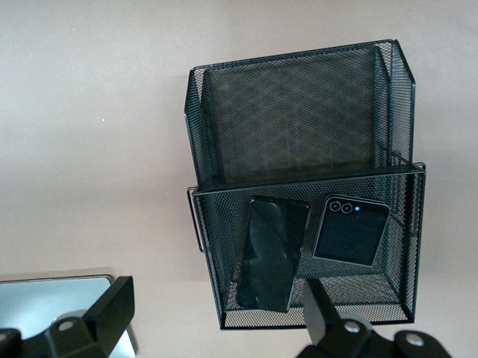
The side of the gripper that the organizer at (308, 126) is on is the right.
Going by the hand-eye camera, the hand must shift toward the organizer at (308, 126) up.
Only counting the approach direction, the organizer at (308, 126) is forward of the fingertip plane by 0.284 m.
